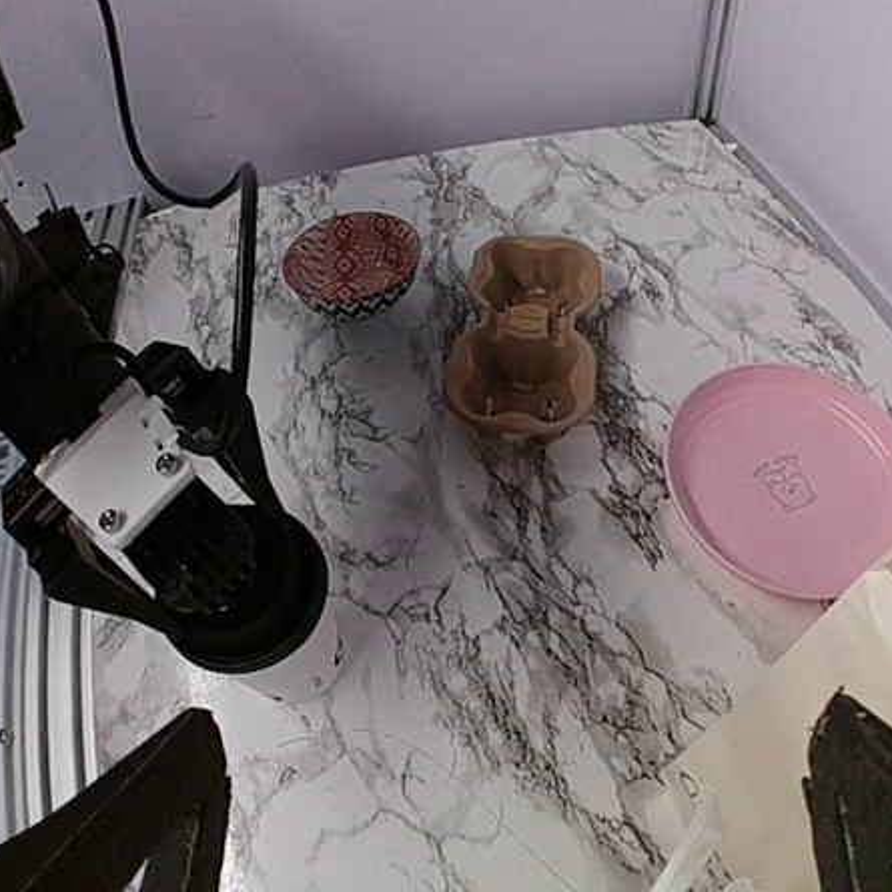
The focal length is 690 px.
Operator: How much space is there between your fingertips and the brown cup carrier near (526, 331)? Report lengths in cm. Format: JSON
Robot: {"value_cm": 43.3}
